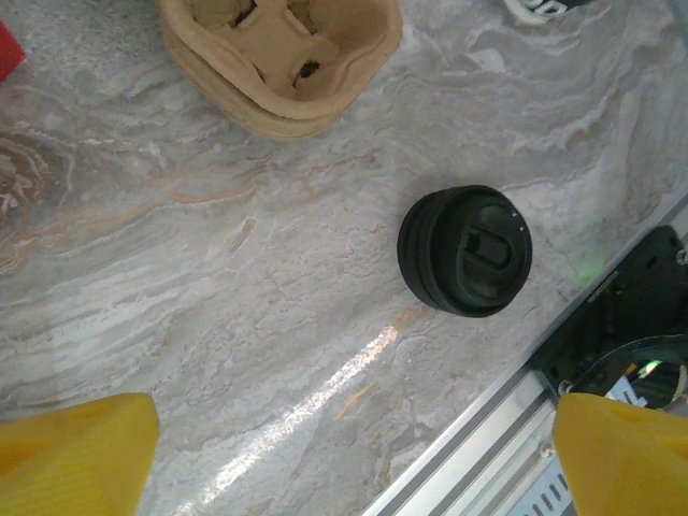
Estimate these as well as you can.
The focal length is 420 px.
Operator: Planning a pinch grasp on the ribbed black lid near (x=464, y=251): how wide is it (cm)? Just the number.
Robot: 9.0
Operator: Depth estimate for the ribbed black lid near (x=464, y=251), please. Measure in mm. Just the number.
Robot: 263
